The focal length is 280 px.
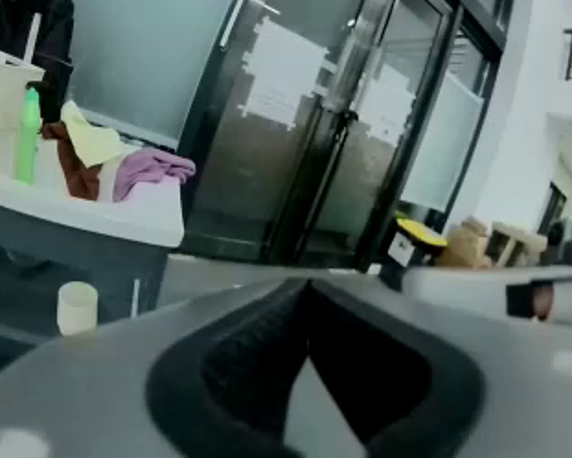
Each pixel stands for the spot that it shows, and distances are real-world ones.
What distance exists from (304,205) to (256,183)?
0.390 m

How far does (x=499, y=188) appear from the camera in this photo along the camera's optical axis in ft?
8.206

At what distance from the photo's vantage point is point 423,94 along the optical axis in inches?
75.83

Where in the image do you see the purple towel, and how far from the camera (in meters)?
(151, 170), 0.588 meters

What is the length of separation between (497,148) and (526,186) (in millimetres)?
1214

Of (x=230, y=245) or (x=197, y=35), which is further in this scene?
(x=230, y=245)

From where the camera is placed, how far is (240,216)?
1.809m

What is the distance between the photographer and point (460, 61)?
2.034 m

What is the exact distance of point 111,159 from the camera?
57.1 cm

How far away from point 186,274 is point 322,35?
65.41 inches

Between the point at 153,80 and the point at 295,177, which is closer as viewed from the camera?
the point at 153,80

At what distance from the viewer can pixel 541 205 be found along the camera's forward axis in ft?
11.361

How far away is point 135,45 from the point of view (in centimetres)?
110.8

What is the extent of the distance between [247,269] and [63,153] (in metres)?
1.421

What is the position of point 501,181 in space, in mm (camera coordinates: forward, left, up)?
(2465, -2272, 371)

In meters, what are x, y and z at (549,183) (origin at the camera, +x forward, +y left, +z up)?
(3.308, -4.084, 0.416)

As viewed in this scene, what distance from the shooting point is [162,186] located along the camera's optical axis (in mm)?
576
